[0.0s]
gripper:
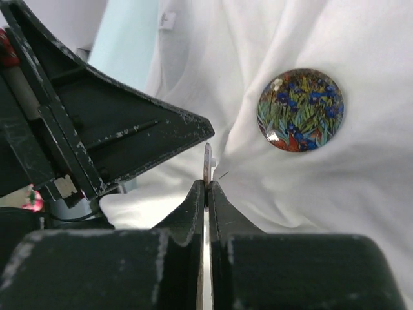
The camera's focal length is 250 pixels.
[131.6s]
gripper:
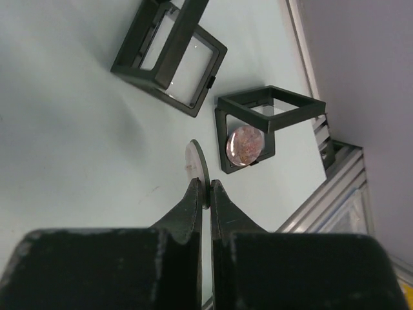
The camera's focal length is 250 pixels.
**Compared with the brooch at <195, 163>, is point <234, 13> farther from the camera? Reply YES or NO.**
YES

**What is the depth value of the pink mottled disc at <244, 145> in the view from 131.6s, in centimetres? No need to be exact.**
approx. 26 centimetres

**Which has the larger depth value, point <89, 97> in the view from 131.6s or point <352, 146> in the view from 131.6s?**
point <352, 146> in the view from 131.6s

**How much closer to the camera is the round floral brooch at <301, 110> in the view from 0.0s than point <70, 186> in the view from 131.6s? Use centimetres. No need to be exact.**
6 centimetres

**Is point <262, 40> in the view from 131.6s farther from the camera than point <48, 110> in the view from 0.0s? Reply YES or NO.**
YES

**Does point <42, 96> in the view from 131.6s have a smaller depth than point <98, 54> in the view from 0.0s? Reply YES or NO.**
YES

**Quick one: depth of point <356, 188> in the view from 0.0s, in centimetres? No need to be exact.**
approx. 12 centimetres

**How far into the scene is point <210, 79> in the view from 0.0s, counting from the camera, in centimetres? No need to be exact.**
approx. 19 centimetres

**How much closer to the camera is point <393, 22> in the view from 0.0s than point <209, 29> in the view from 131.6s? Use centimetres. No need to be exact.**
11 centimetres

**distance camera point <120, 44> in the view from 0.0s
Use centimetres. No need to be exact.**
approx. 30 centimetres

